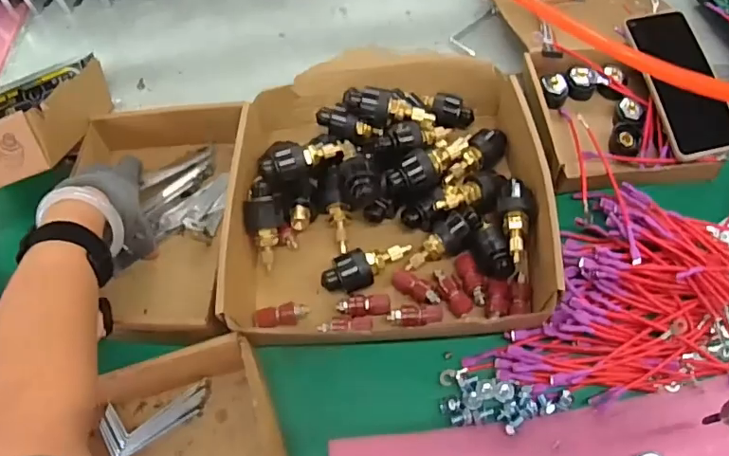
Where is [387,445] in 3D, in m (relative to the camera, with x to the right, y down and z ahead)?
(0.021, 0.159, 0.409)

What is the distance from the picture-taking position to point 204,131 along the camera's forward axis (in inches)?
20.54

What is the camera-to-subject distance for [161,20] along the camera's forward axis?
2.240 feet

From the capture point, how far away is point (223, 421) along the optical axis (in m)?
0.427

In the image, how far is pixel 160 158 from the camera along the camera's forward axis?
548 mm

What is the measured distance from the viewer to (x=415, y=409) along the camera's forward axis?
0.417 metres

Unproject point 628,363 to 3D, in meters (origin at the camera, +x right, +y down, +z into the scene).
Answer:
(0.205, 0.101, 0.405)

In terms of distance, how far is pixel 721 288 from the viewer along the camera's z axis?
40.9cm

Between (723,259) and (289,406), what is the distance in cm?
37.4

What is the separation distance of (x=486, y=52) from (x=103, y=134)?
408 mm

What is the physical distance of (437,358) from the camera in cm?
43.8

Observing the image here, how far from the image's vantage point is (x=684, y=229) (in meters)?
0.431

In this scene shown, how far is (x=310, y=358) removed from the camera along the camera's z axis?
0.449 m

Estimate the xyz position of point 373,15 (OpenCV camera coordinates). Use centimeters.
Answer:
(1.7, -24.3, 64.3)
